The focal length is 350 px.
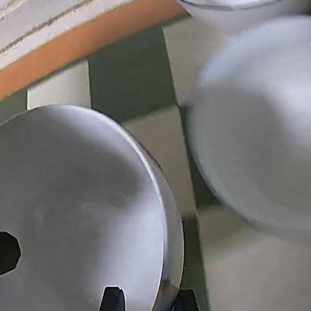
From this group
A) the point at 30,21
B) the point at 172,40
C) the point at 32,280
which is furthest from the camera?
the point at 30,21

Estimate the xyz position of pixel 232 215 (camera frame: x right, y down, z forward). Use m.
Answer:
(0.049, 0.037, 0.218)

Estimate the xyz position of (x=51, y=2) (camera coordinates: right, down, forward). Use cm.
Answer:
(-9.8, -15.3, 31.3)

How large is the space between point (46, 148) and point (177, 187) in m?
0.109

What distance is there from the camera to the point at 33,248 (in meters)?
0.169

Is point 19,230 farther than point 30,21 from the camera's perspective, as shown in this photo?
No

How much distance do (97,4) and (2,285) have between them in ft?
0.899

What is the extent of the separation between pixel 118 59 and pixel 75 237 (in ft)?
0.576

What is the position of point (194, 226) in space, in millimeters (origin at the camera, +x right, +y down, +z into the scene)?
(25, 46, 226)

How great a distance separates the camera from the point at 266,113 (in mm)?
211

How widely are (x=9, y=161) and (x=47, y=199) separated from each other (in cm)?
2.9

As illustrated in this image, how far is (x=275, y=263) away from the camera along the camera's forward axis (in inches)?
7.79

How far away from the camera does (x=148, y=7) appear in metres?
0.299

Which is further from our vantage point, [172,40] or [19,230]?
[172,40]

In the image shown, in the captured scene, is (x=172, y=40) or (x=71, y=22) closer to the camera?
(x=172, y=40)

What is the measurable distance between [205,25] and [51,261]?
0.207 meters

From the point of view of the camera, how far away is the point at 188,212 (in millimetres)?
231

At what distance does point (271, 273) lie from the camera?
7.76 inches

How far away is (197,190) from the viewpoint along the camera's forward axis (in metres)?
0.233

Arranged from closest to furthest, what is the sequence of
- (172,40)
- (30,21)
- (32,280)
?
(32,280) < (172,40) < (30,21)

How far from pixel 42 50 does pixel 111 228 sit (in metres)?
0.252

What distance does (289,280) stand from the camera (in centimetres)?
19.1

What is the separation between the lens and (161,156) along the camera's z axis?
0.251 metres
